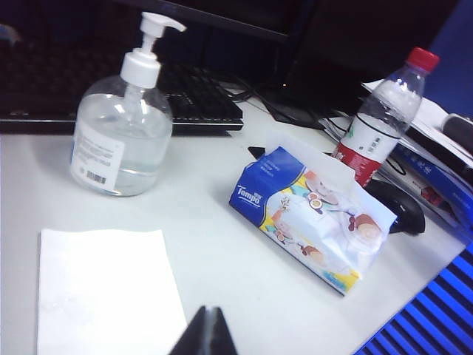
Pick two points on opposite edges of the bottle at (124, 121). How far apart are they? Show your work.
Real size ≈ 13.5 cm
Opposite edges: (112, 195), (136, 48)
Apparent size = √((136 - 112)² + (195 - 48)²) = 149 px
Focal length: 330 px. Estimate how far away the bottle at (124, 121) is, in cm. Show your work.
Distance = focal length · real size / apparent size = 330 · 13.5 / 149 = 29.9 cm
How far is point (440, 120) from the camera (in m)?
0.72
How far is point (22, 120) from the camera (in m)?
0.34
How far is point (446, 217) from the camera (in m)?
0.60
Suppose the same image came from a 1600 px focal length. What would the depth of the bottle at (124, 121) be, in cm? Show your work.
Distance = focal length · real size / apparent size = 1600 · 13.5 / 149 = 145.0 cm
